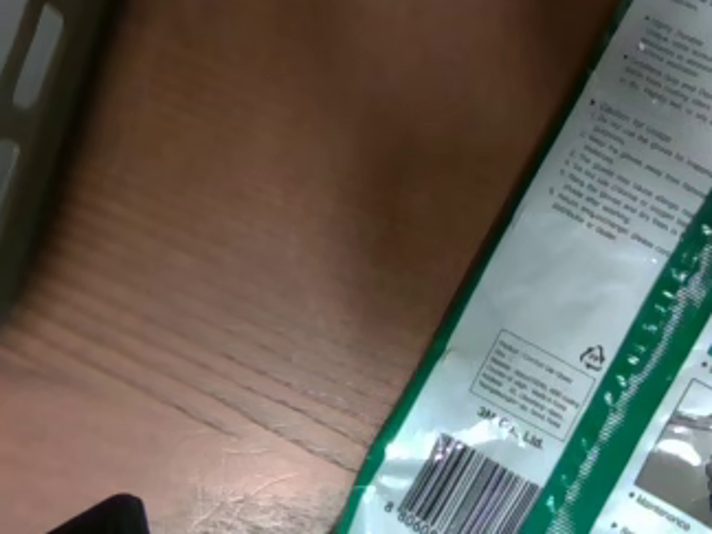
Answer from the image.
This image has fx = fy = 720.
(1) How far from the camera would you say the surface at (223, 376) is in meters? Use a full sentence.
Solution: The estimated depth of the surface at (223, 376) from the camera is 0.237 metres.
(2) Estimate the camera's range to the surface at (675, 16). Measure in meters. Use a full sentence.
Solution: The surface at (675, 16) has a depth from the camera of 0.221 metres.
(3) How far is the surface at (27, 179) to the surface at (675, 16) in meters? Use a full sentence.
Solution: The 3D distance between the surface at (27, 179) and the surface at (675, 16) comes to 0.204 metres.
(4) How far away does the surface at (73, 38) sit from the point where this was shot in meters? Use a full sentence.
Solution: The surface at (73, 38) has a depth from the camera of 0.214 metres.
(5) What's the z-distance of the surface at (532, 385) from the camera in meters? Use a full sentence.
Solution: The camera is separated from the surface at (532, 385) by 0.218 metres.
(6) Tell me the distance from the viewpoint to the surface at (27, 179). Measure in meters. Use a full sentence.
Solution: Looking through the camera, the surface at (27, 179) is about 0.218 metres away.
(7) distance from camera to the surface at (440, 148) in meters? Tell me briefly.
Solution: The depth of the surface at (440, 148) is 0.235 metres.
(8) Estimate the real-world distance between the surface at (649, 227) and the surface at (73, 38). Measure in meters. Use a full sentence.
Solution: The direct distance between the surface at (649, 227) and the surface at (73, 38) works out to 0.179 metres.
